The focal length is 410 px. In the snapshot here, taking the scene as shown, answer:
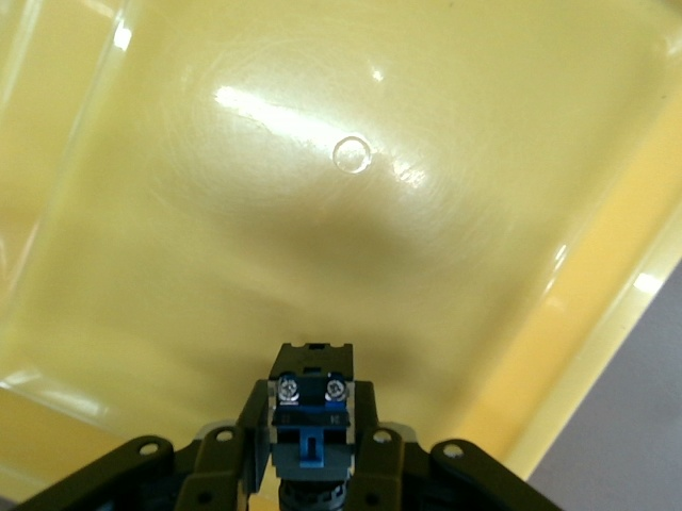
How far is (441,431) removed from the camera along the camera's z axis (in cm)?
20.5

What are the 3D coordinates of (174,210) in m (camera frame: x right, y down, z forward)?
(-0.074, -0.021, 0.181)

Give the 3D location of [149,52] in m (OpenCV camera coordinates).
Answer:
(-0.079, -0.084, 0.167)

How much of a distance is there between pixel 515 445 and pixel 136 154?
20.9 centimetres

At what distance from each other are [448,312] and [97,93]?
17.9 centimetres

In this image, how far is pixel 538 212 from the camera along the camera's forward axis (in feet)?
0.60

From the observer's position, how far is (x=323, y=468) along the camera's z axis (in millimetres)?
132

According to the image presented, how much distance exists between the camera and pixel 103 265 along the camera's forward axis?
0.18 meters

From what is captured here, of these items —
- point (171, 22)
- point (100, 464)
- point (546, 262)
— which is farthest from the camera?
point (546, 262)

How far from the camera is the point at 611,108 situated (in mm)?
175

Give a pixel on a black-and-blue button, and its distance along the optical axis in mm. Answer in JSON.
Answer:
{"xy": [312, 418], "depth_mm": 130}

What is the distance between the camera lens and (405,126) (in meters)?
0.18

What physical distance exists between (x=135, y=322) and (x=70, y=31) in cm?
12.1

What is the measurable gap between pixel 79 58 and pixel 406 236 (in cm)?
15.0

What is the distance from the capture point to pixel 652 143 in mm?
175

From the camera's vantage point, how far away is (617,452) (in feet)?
0.69

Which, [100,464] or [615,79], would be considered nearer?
[100,464]
